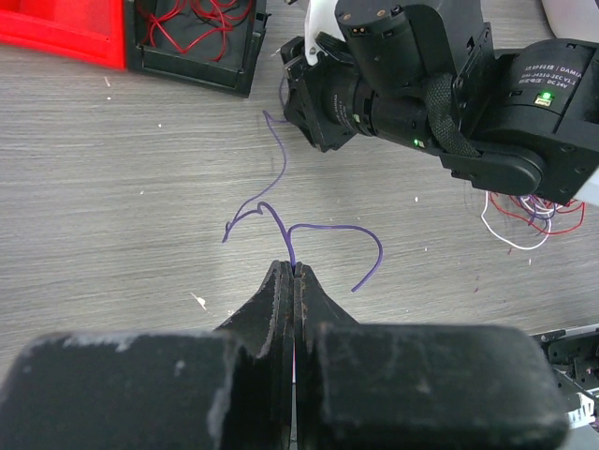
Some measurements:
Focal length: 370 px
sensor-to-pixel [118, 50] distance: 34 cm
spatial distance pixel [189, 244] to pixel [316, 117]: 18 cm
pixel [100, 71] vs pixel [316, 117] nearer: Pixel [316, 117]
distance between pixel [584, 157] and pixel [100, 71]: 41 cm
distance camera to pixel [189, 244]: 38 cm
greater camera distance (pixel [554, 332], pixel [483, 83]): Pixel [554, 332]
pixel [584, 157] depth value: 18 cm
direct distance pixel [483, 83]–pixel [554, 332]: 42 cm
